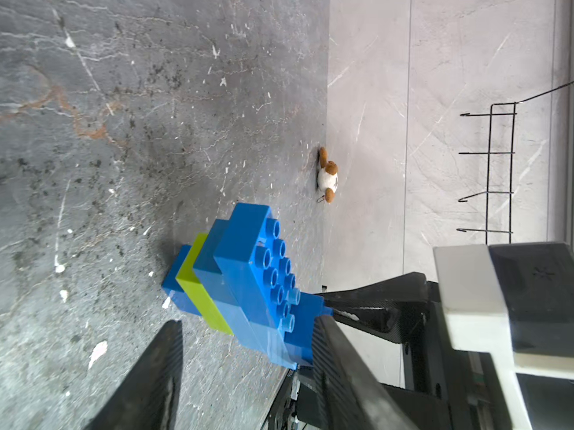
Tell me the distance from the viewpoint to the heart at (x=239, y=267). Use centimetres. A rough figure will do.
14 centimeters, roughly.
